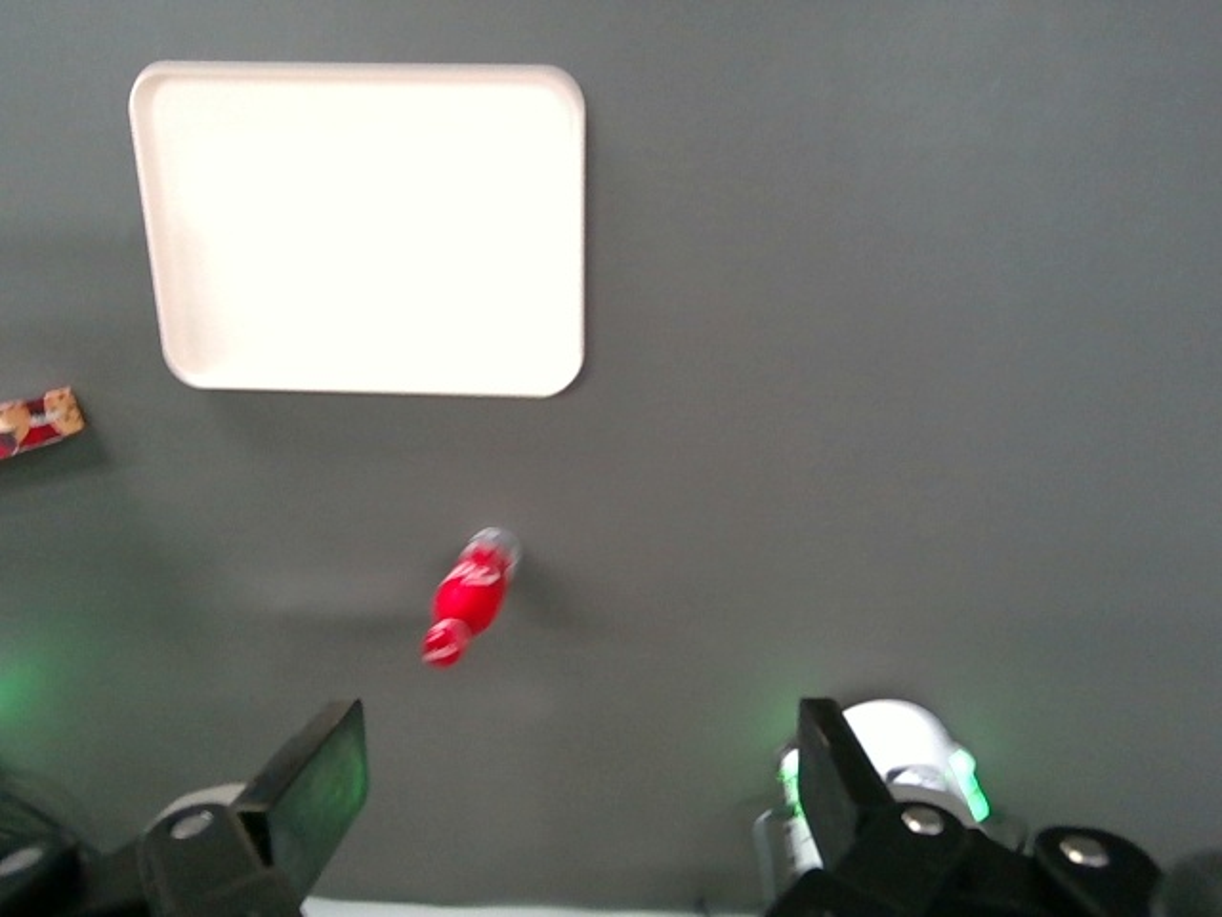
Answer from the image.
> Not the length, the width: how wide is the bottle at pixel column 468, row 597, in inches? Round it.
approx. 2 in
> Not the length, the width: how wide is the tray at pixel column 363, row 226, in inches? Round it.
approx. 11 in
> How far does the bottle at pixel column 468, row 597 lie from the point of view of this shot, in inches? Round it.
approx. 24 in
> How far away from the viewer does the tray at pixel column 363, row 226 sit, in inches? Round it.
approx. 25 in
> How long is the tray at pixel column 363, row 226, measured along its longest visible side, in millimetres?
approx. 376 mm
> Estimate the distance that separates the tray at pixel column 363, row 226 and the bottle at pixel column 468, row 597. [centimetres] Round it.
approx. 33 cm
